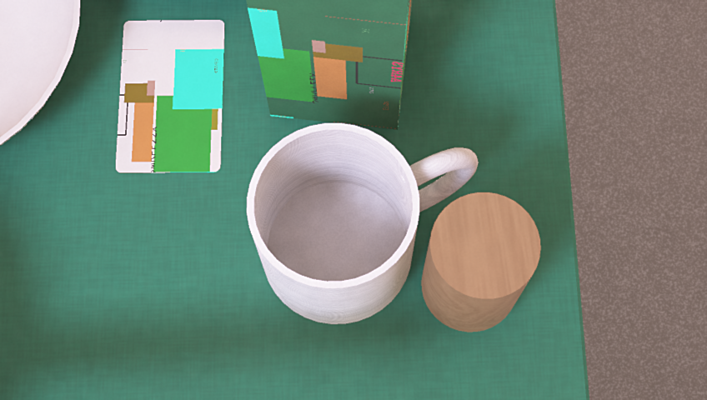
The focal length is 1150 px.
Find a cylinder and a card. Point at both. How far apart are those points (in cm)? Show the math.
Cylinder: pixel (478, 261), depth ≈ 49.8 cm
Card: pixel (171, 97), depth ≈ 60.3 cm
Gap in the image plane ≈ 17.0 cm
Depth gap = 60.3 - 49.8 = 10.5 cm
Straight-line distance = √(gap in the image plane² + depth gap²) = √(17.0² + 10.5²) = 20.0 cm
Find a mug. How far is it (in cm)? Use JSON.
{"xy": [343, 217], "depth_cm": 58.0}
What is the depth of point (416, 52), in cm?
61.1
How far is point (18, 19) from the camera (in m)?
0.613
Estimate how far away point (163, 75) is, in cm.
60.7
